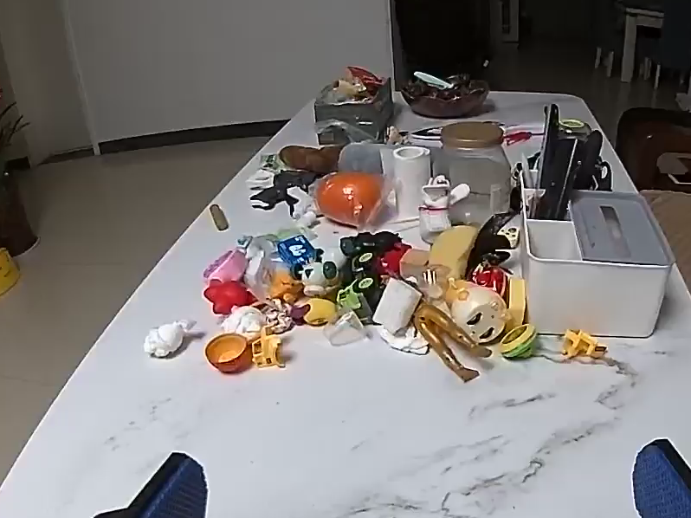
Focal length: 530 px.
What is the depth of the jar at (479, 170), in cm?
79.1
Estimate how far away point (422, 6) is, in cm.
312.7
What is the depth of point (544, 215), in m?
0.657
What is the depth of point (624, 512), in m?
0.419
